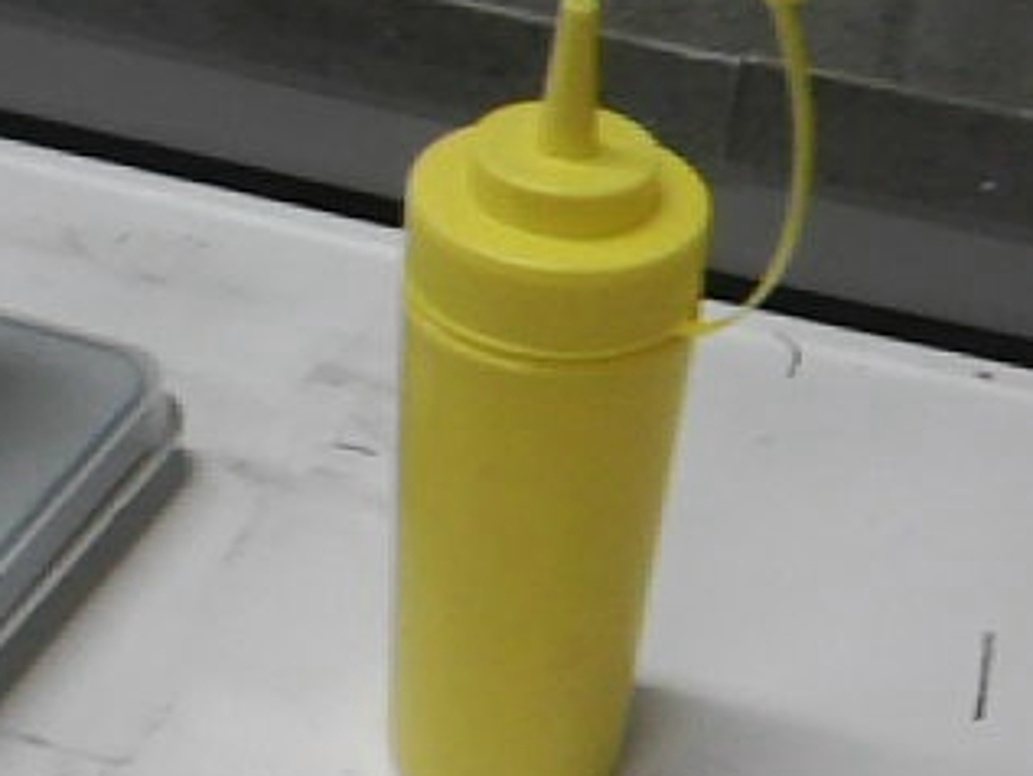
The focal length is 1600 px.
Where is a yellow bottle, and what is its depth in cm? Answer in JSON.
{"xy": [555, 220], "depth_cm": 30.4}
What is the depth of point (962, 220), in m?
0.571
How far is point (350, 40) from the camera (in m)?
0.569
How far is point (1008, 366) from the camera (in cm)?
58.8
